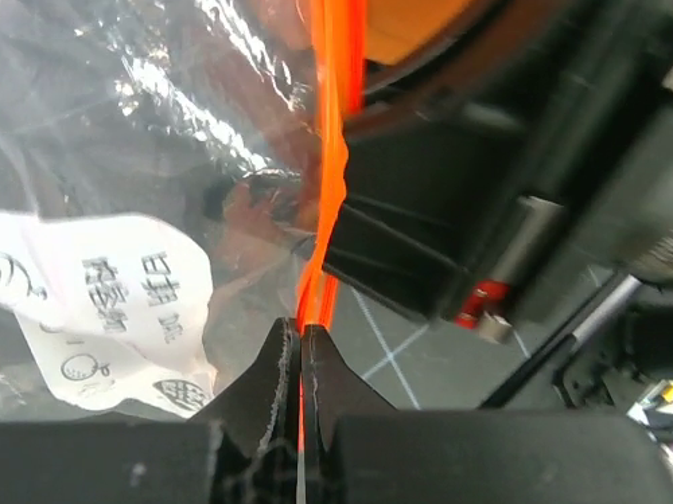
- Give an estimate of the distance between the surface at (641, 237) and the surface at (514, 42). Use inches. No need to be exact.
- About 2 in
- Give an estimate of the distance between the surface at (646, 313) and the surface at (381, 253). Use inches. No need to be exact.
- About 14 in
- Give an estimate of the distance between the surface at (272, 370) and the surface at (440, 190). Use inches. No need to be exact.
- About 3 in
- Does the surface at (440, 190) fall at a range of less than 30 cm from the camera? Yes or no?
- Yes
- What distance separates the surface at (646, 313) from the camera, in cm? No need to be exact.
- About 44 cm
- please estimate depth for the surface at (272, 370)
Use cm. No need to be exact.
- About 11 cm
